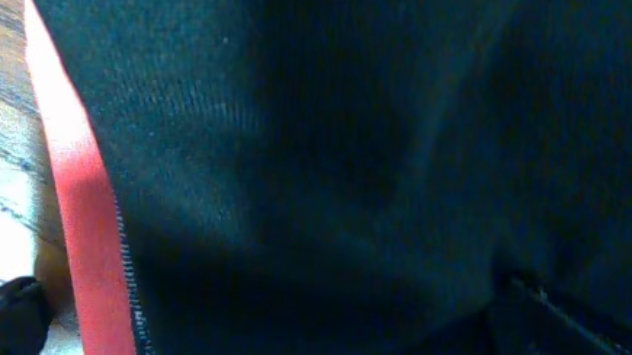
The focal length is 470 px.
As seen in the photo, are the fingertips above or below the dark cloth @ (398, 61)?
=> In the photo, the fingertips are below the dark cloth @ (398, 61).
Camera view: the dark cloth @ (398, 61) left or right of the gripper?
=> Right, I think.
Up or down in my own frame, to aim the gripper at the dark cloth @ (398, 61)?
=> You'd move up.
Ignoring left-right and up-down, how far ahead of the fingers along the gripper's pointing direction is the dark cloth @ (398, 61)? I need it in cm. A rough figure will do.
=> About 2 centimeters.
